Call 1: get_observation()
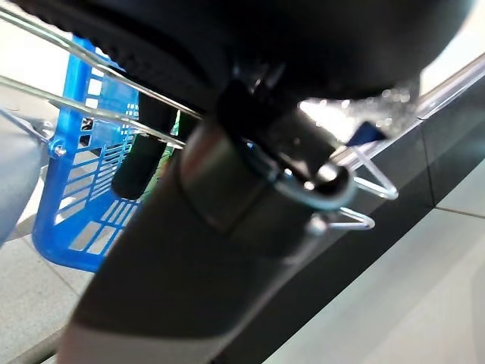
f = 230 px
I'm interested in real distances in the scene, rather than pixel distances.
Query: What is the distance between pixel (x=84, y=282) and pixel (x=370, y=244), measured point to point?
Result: approx. 68.4 centimetres
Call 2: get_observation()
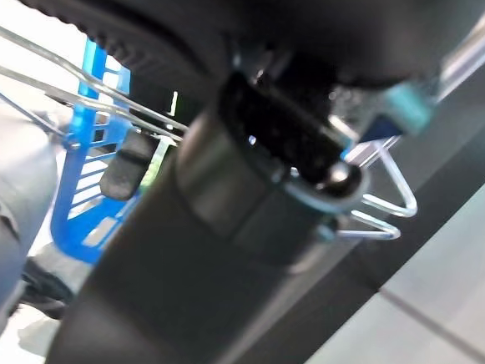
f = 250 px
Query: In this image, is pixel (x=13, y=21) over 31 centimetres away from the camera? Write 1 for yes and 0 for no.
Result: 1
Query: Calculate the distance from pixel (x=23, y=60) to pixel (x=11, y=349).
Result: approx. 52.3 centimetres
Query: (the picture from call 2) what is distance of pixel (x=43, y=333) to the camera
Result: approx. 47.4 centimetres
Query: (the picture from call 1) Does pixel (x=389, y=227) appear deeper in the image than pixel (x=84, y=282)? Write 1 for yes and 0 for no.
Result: 1
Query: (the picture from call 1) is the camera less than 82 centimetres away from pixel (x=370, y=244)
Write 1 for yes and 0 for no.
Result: 1
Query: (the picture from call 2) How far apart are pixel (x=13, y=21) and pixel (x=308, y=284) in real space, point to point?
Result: approx. 68.5 centimetres
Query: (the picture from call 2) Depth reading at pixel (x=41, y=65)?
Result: approx. 43.1 centimetres
